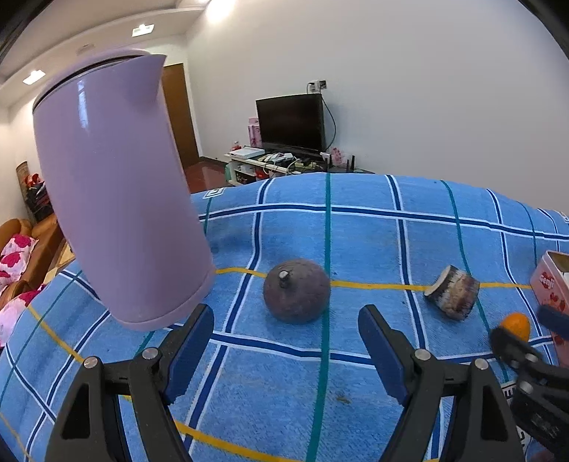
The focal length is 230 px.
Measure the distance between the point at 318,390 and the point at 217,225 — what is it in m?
0.216

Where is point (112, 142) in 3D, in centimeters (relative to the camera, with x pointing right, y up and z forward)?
(-11.0, 5.9, 10.7)

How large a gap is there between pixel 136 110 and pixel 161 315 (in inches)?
6.47

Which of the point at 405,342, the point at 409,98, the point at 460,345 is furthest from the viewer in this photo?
the point at 409,98

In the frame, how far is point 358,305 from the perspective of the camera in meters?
0.178

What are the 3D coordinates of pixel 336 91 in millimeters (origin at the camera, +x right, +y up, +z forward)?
(366, 1009, 1387)

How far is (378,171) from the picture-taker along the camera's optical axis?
1.420 metres

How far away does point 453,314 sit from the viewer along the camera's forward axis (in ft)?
0.448

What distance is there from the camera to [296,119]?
162.3 cm

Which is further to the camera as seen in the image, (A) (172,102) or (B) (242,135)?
(A) (172,102)

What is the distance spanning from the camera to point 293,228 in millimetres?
236

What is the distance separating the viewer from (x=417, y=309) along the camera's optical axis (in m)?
0.163

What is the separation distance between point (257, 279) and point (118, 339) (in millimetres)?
154

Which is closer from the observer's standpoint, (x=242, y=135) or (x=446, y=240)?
(x=446, y=240)

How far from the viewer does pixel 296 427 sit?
0.317ft

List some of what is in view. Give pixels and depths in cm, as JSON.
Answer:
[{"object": "mangosteen", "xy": [296, 289], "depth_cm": 15.0}]

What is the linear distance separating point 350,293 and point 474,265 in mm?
149

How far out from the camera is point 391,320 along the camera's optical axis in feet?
0.524
